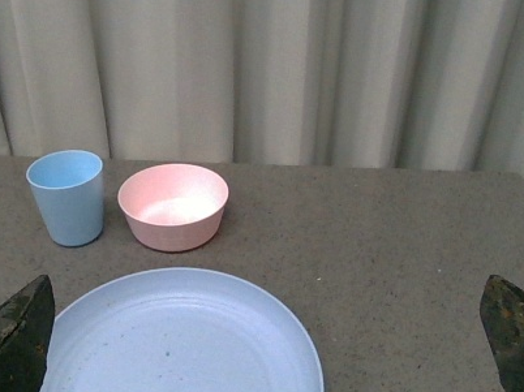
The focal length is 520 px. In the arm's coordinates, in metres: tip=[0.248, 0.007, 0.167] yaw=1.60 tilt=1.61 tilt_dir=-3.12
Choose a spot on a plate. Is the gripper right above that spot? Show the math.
Plate: at (175, 380)
Going straight down, the gripper lands: below the picture
Offset right in the picture ≈ -0.046 m
Offset up in the picture ≈ 0.201 m
Picture right, in the arm's axes = (cos(yaw), sin(yaw)) = (cos(1.60), sin(1.60)) = (-0.029, 1.000)
Picture up, in the arm's axes = (-sin(yaw), cos(yaw)) = (-1.000, -0.029)
Move = offset right × picture right + offset up × picture up = -0.046 × (-0.029, 1.000) + 0.201 × (-1.000, -0.029) = (-0.200, -0.052) m
Goal = tip + move = (0.248, 0.007) + (-0.200, -0.052) = (0.048, -0.045) m
Length of the move = √((-0.200)² + (-0.052)²) = 0.207 m
Lined up (within 0.02 m)? 0.207 ≥ 0.02, so no
